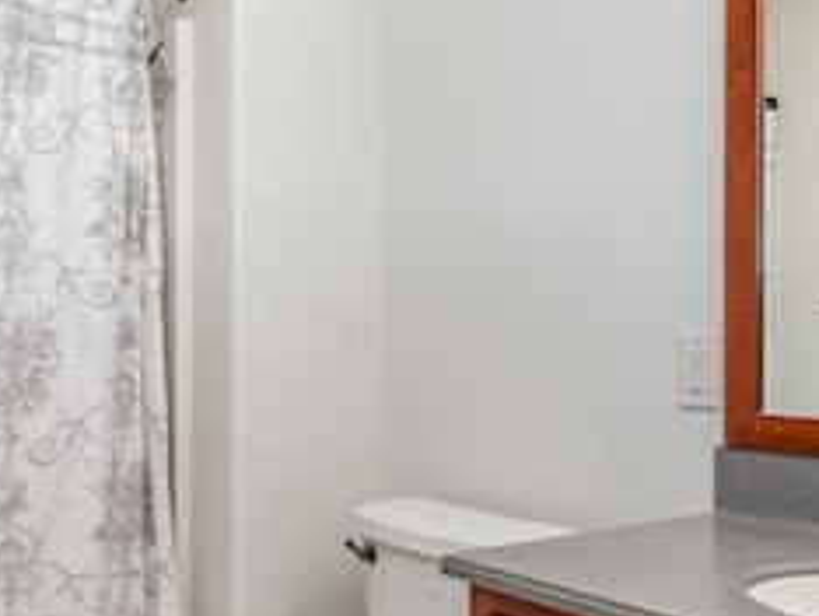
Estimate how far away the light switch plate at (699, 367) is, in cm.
151.2
